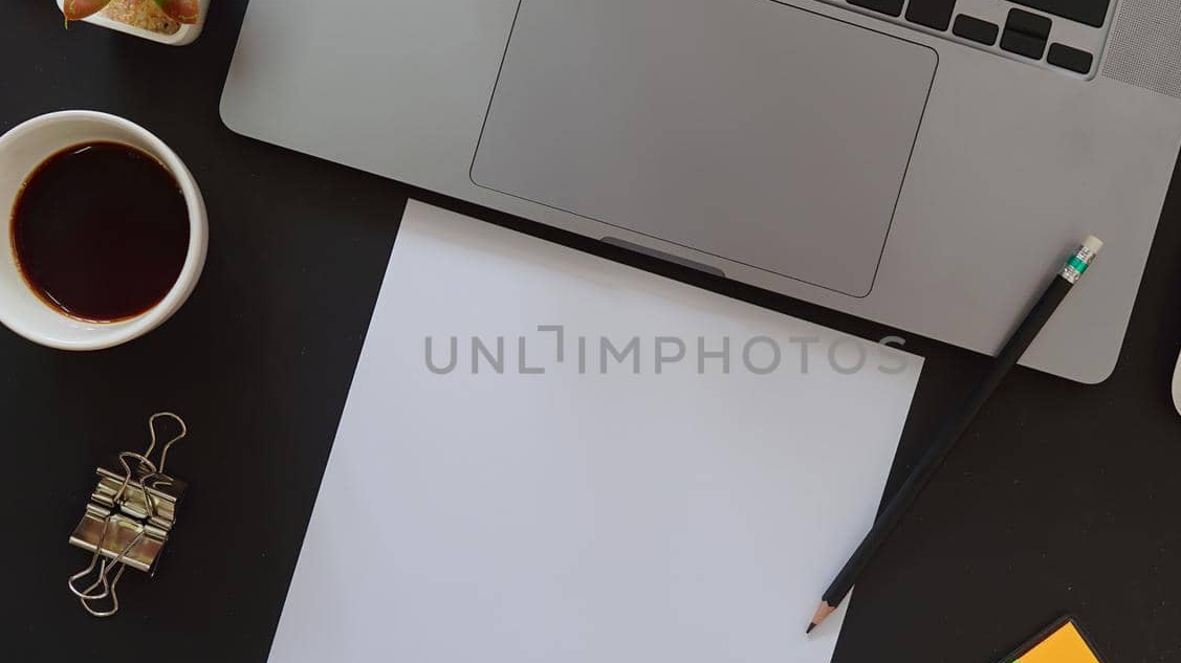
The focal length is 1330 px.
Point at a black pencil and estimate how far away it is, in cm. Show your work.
Position in the image: (956, 431)
Edge pixels: (809, 628), (1097, 239)
Size in the image = sqrt((1097 - 809)^2 + (628 - 239)^2) = 484 px
Physical size: about 18.7 cm
Distance = focal length * physical size / size in the image = 1330 * 18.7 / 484 = 51.4 cm
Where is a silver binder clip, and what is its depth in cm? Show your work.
Position in the image: (126, 521)
Edge pixels: (88, 612), (173, 414)
Size in the image = sqrt((173 - 88)^2 + (612 - 414)^2) = 215 px
Physical size: about 8.4 cm
Distance = focal length * physical size / size in the image = 1330 * 8.4 / 215 = 52.0 cm
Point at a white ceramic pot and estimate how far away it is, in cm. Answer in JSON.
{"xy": [163, 38], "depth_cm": 50.7}
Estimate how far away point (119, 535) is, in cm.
51.8
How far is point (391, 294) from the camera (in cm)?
52.7
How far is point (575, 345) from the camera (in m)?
0.529
